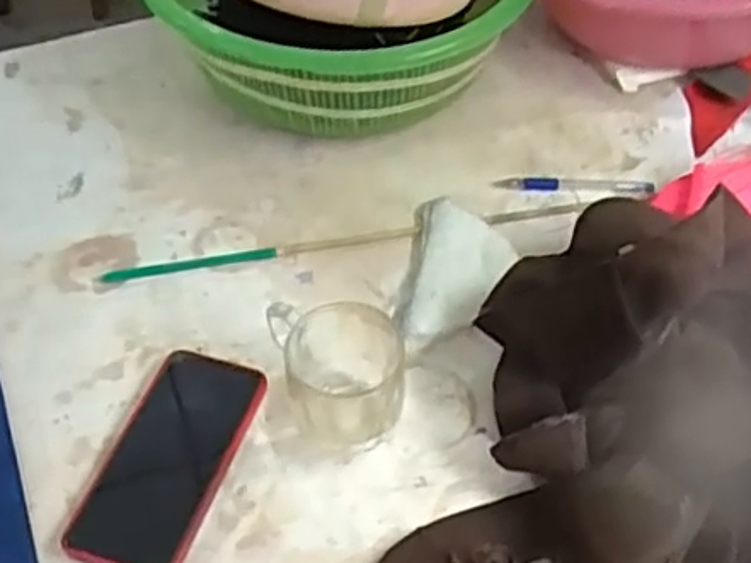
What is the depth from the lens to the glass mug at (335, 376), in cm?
63.7
